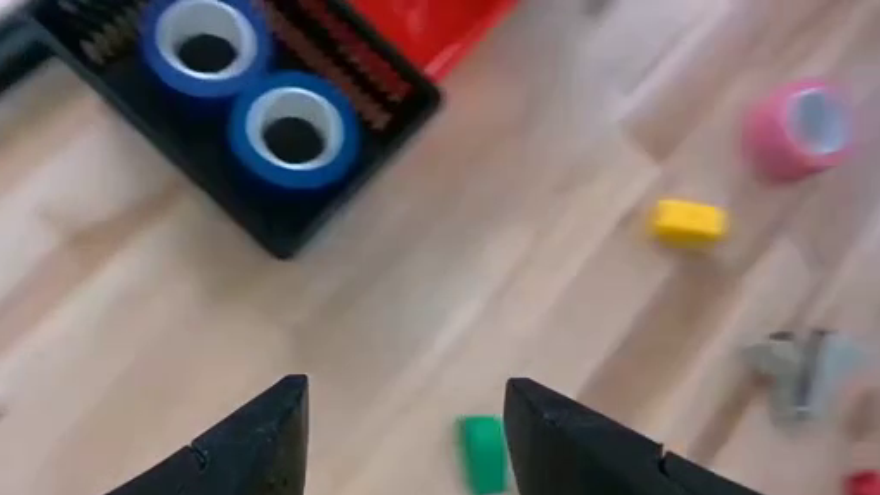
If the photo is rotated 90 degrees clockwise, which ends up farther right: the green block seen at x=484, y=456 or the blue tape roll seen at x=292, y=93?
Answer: The blue tape roll
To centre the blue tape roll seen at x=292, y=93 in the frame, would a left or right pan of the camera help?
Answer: Left
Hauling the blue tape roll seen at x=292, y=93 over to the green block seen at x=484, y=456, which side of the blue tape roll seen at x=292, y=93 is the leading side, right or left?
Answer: Right
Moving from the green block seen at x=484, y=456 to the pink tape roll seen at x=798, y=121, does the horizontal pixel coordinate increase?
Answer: Yes
